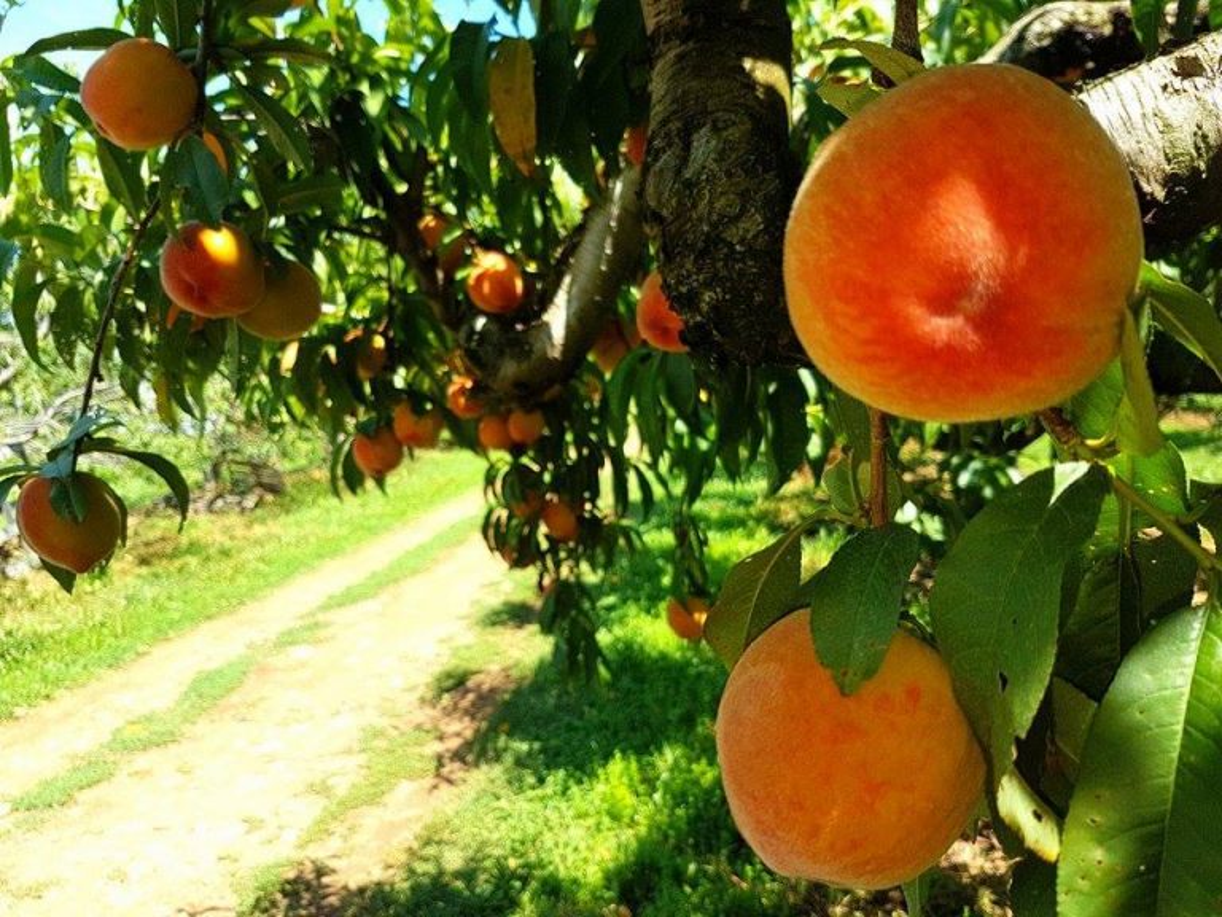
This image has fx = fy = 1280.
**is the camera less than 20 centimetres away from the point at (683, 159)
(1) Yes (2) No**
2

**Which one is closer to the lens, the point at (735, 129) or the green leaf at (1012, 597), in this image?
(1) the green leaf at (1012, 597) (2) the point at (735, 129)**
1

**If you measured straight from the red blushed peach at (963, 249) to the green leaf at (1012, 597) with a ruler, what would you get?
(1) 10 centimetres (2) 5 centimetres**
1

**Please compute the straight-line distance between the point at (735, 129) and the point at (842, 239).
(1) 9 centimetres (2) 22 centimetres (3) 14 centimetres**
3

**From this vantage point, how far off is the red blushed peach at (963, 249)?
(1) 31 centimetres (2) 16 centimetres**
1

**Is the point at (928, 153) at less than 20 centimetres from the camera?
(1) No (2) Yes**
1

